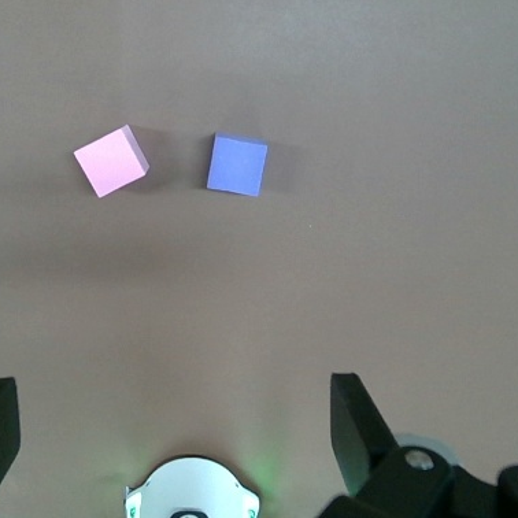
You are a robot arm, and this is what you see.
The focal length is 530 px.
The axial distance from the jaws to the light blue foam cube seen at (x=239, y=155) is 444 millimetres.
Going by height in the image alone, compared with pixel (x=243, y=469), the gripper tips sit higher.
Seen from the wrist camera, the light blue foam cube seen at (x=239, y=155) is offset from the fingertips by 48 millimetres right.
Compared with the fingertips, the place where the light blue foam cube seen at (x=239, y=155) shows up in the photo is higher.
